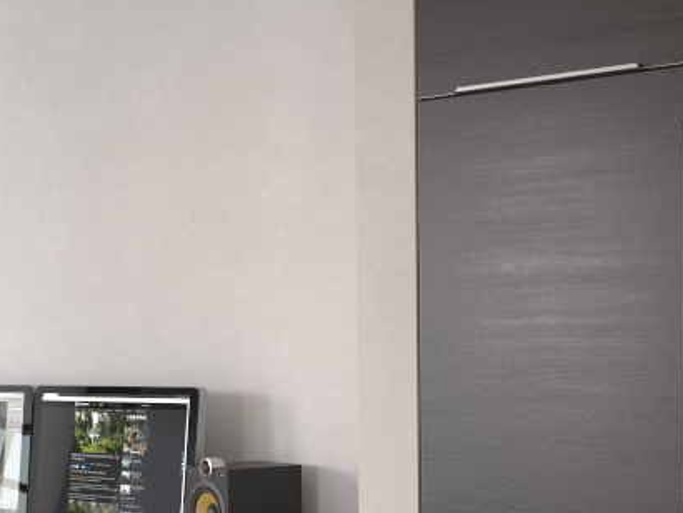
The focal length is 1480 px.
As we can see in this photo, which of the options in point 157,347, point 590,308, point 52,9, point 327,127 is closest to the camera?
point 590,308

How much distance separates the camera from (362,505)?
124 inches

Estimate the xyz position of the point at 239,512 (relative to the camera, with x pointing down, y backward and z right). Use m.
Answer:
(0.66, -3.79, -0.27)

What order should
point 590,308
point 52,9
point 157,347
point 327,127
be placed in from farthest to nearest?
point 52,9
point 157,347
point 327,127
point 590,308

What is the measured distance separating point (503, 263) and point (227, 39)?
4.98ft

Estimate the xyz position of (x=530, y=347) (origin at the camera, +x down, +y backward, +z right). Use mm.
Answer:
(181, -2946, 374)

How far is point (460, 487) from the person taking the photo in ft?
9.91

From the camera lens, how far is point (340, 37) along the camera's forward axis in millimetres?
3985

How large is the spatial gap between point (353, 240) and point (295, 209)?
215 millimetres

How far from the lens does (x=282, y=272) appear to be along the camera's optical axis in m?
4.06

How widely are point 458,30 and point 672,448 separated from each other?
3.12 feet

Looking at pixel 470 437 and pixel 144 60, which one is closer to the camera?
pixel 470 437

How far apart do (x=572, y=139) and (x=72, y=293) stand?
6.83ft

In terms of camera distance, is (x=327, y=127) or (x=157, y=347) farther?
(x=157, y=347)

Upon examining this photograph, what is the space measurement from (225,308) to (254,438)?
378 mm

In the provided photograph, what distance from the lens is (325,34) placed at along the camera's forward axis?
4016mm

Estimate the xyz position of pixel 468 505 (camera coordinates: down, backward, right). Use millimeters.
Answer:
(509, -3007, 261)

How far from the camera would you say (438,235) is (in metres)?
3.08

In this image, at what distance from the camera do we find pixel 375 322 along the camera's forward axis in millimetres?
3156

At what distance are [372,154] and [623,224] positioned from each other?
0.60 m

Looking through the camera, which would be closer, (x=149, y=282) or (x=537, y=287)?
(x=537, y=287)

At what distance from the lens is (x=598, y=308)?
2866 millimetres

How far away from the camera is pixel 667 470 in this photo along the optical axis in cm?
277
